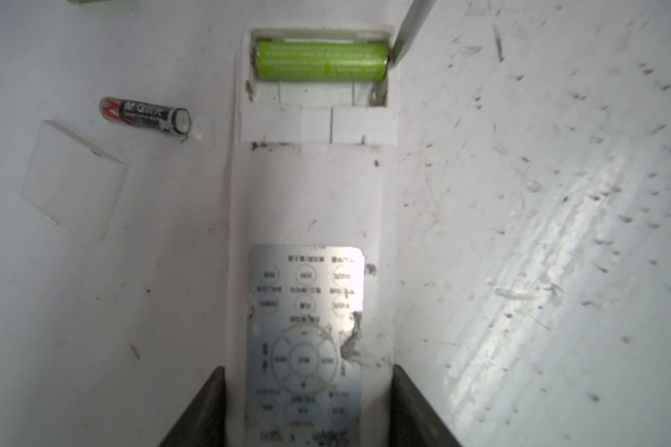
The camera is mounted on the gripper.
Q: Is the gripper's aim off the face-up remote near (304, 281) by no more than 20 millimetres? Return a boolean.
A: false
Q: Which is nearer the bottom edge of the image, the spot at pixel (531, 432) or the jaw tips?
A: the spot at pixel (531, 432)
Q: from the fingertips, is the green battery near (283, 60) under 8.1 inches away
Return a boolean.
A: true
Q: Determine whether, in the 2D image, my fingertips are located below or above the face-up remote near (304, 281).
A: below
